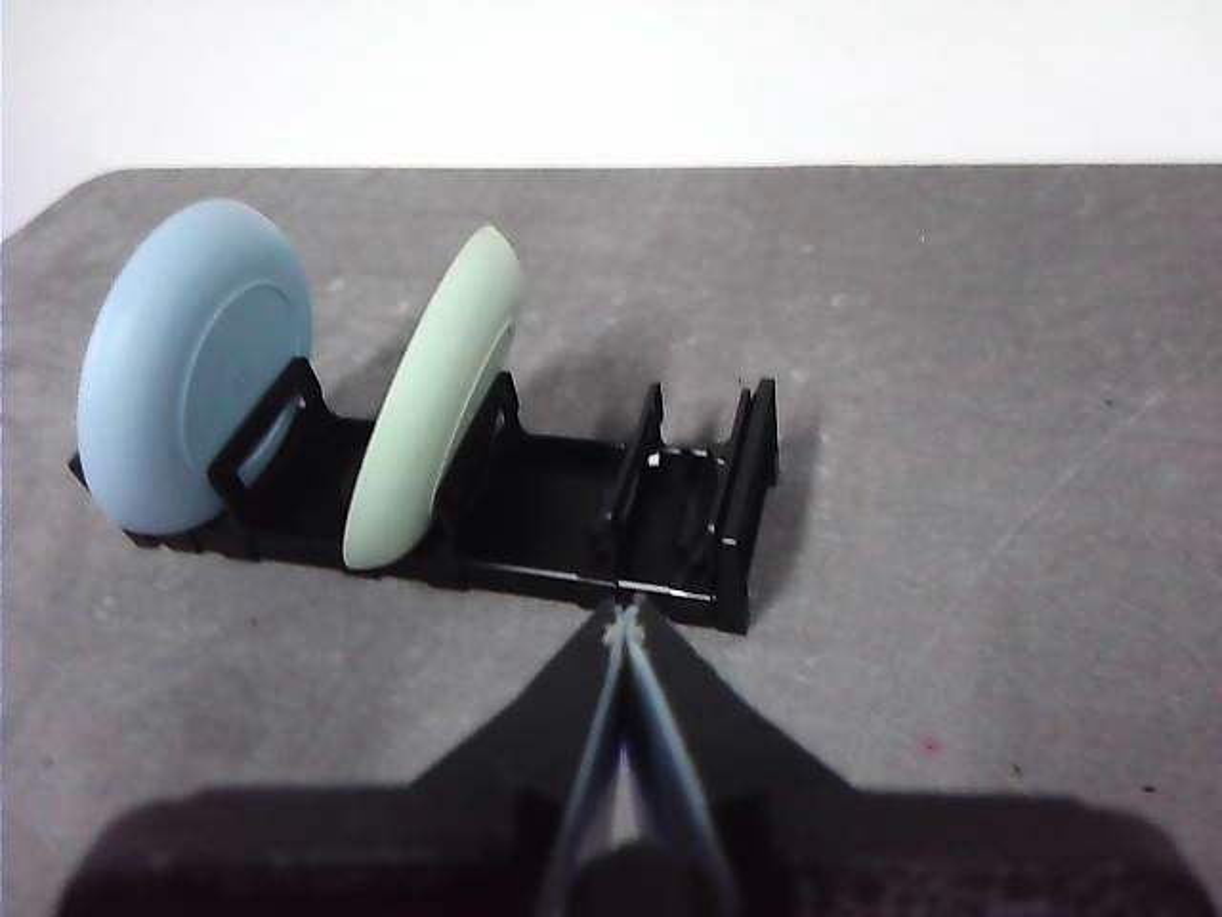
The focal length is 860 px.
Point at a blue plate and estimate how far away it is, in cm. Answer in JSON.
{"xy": [205, 314], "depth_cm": 44.9}
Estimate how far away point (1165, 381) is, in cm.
53.6
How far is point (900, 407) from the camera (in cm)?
55.4
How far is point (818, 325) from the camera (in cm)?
62.3
